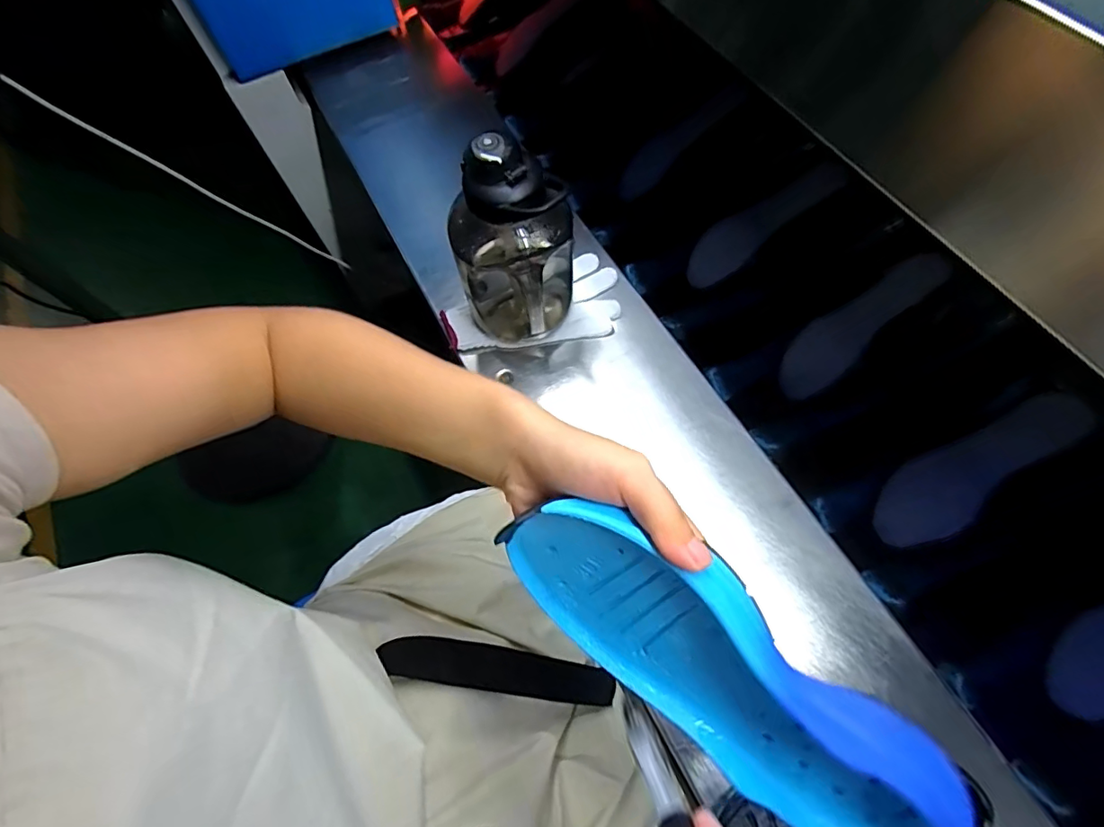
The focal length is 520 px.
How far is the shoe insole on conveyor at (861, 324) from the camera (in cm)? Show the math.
Opposite edges: (784, 393), (936, 253)
Physical span ~ 24.7 cm
Span in pixels = sqrt((936 - 784)**2 + (393 - 253)**2) = 207 px
Depth = focal length * physical span / span in pixels = 520 * 24.7 / 207 = 62.0 cm
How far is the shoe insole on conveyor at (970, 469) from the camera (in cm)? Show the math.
Opposite edges: (874, 530), (1096, 414)
Physical span ~ 25.6 cm
Span in pixels = sqrt((1096 - 874)**2 + (530 - 414)**2) = 250 px
Depth = focal length * physical span / span in pixels = 520 * 25.6 / 250 = 53.2 cm
